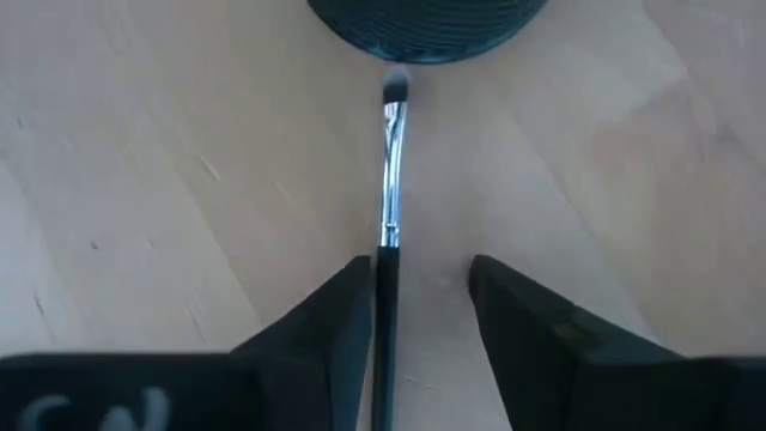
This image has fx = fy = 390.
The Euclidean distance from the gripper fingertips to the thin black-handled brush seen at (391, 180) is 3 centimeters.
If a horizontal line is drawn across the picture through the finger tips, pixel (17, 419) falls below it.
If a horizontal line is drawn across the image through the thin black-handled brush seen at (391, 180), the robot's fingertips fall below it.
